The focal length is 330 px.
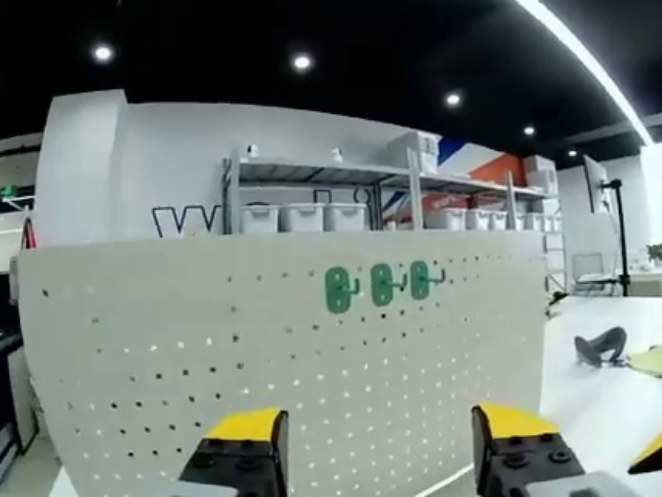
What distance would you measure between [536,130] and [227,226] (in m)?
4.227

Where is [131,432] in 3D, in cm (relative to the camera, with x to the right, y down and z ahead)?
(-19.0, 16.4, 22.3)

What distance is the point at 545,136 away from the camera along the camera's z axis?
3.967m

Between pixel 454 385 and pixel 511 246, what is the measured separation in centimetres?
22.5

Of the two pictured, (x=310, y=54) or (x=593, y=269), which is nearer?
(x=310, y=54)

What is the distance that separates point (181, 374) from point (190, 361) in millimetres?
15

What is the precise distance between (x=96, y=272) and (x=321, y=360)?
22.7cm

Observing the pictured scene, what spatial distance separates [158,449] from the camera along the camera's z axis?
23.1cm

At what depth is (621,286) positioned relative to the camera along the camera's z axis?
1.452m

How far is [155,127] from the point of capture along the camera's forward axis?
7.821 ft

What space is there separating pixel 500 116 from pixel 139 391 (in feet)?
14.395

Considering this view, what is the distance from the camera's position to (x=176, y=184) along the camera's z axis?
2454 mm

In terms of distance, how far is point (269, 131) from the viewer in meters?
2.834

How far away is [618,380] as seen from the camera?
19.76 inches

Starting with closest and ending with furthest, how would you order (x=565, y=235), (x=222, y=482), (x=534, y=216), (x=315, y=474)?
(x=222, y=482), (x=315, y=474), (x=534, y=216), (x=565, y=235)

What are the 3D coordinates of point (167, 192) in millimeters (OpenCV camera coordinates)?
(-1354, -461, 2416)

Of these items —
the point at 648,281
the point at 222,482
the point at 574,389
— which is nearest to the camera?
the point at 222,482

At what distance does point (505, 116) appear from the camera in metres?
3.488

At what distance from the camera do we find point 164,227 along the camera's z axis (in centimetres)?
239.3

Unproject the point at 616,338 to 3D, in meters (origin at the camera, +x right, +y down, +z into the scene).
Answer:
(0.792, 0.254, 0.627)

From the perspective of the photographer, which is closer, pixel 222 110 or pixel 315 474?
pixel 315 474

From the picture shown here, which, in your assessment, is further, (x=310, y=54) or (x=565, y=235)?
(x=565, y=235)

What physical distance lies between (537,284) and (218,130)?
2774mm
